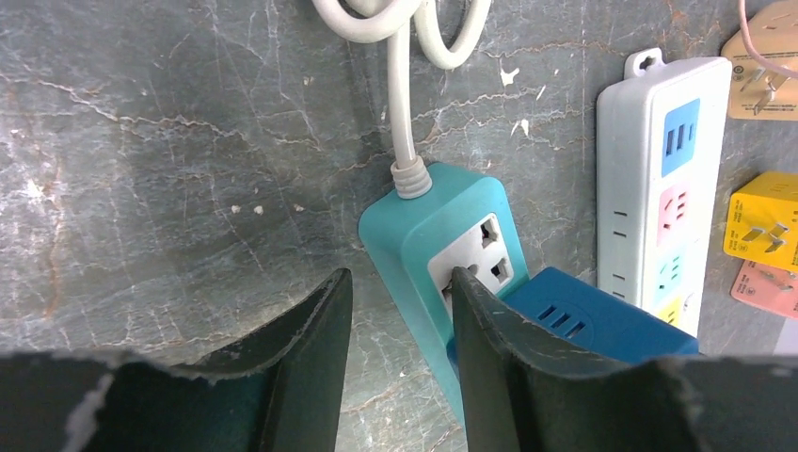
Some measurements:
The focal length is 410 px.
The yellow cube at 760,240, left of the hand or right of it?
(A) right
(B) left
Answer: A
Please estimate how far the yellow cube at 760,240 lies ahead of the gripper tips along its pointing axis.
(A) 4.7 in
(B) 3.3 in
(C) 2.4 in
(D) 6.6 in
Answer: A
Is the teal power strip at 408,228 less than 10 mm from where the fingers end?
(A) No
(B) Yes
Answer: A
